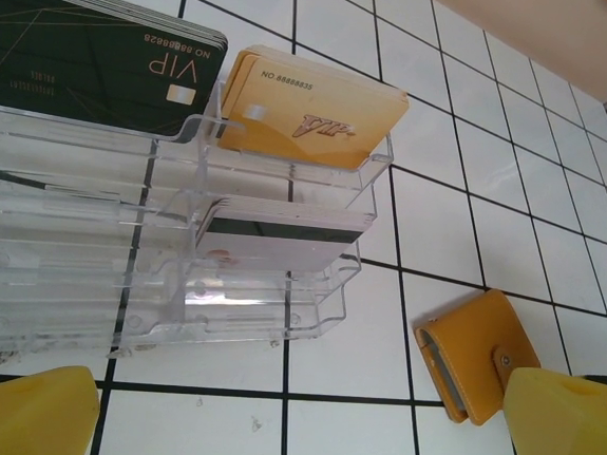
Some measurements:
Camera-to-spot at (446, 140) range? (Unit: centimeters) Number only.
43.8

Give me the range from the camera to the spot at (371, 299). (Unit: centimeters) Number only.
30.8

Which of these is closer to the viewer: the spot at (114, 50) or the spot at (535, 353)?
spot at (114, 50)

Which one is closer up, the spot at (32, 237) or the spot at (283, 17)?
spot at (32, 237)

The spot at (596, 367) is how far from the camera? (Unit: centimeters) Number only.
41.4

